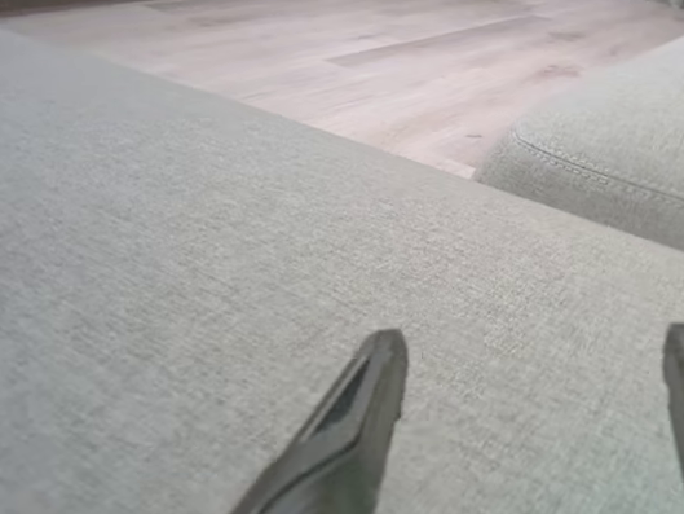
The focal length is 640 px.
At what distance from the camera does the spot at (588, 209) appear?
15.5 inches

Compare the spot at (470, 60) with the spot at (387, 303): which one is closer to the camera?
the spot at (387, 303)

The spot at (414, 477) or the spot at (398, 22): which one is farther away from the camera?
the spot at (398, 22)

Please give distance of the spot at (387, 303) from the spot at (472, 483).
2.6 inches

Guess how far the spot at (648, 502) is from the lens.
4.5 inches

